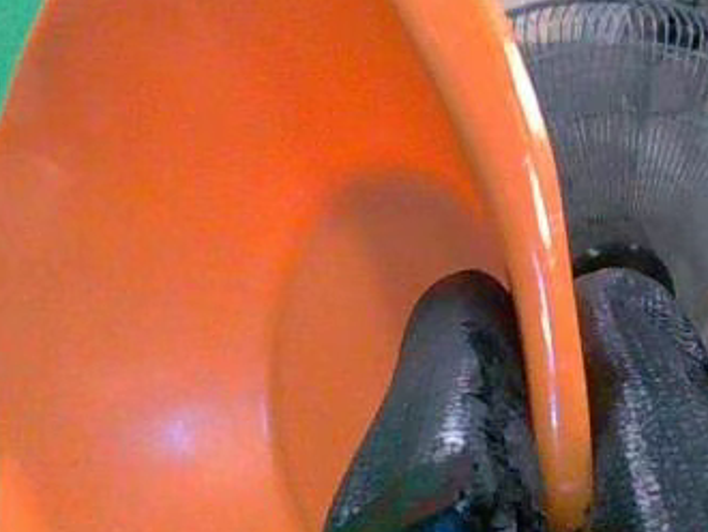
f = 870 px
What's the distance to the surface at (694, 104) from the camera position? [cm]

62.7 cm

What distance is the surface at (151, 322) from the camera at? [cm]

19.8 cm

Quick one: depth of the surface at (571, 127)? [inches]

25.0 in

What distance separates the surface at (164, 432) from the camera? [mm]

201 mm

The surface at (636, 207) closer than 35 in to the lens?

Yes

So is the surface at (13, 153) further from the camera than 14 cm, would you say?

Yes

